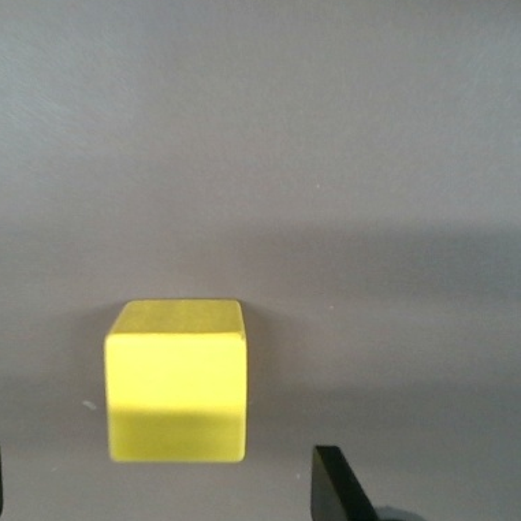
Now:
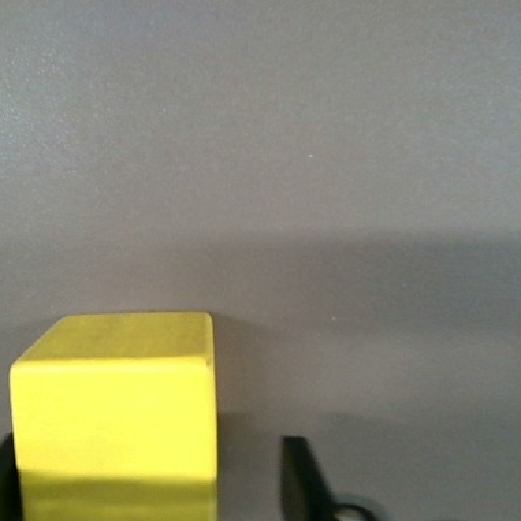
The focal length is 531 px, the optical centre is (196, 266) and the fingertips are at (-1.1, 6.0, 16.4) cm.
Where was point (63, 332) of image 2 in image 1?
[135, 313]
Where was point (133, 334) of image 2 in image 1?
[186, 316]
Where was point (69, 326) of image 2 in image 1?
[136, 308]
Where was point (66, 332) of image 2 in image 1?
[137, 313]
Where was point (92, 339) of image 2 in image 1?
[158, 319]
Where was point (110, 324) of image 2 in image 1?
[167, 308]
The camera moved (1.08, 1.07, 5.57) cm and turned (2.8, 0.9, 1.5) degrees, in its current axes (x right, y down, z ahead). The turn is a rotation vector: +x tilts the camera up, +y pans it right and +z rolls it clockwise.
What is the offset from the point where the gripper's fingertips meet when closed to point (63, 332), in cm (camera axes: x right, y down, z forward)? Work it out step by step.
Same point in image 1: (135, 313)
Lens distortion: small
With the camera's turn undone = (135, 313) rotated by (-2.8, -0.9, -1.5) degrees = (128, 341)
Shift in x = 128 - 63 = 65 px
Pixels from centre = 128 - 196 = -68 px
Depth = (focal length * move right - pixels from centre * move ahead) / shift = (531 * 1.08 - (-68) * 5.57) / 65 = (573.48 - (-378.76)) / 65 = 952.24 / 65 = 14.6 cm
Right of the camera = (x - centre x) * depth / focal length = (63 - 196) * 14.6 / 531 = -3.7 cm
Down from the camera = (y - centre y) * depth / focal length = (332 - 266) * 14.6 / 531 = 1.8 cm
Offset = (right, down, depth) - fingertips = (-3.7, 1.8, 14.6) - (-1.1, 6.0, 16.4) = (-2.6, -4.2, -1.8) cm
Between the fingers? no
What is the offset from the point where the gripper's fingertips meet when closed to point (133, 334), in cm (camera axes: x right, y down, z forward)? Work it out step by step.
Same point in image 1: (186, 316)
Lens distortion: small
With the camera's turn undone = (186, 316) rotated by (-2.8, -0.9, -1.5) degrees = (179, 343)
Shift in x = 179 - 133 = 46 px
Pixels from centre = 179 - 196 = -17 px
Depth = (focal length * move right - pixels from centre * move ahead) / shift = (531 * 1.08 - (-17) * 5.57) / 46 = (573.48 - (-94.69)) / 46 = 668.17 / 46 = 14.5 cm
Right of the camera = (x - centre x) * depth / focal length = (133 - 196) * 14.5 / 531 = -1.7 cm
Down from the camera = (y - centre y) * depth / focal length = (334 - 266) * 14.5 / 531 = 1.9 cm
Offset = (right, down, depth) - fingertips = (-1.7, 1.9, 14.5) - (-1.1, 6.0, 16.4) = (-0.6, -4.1, -1.9) cm
Between the fingers? no
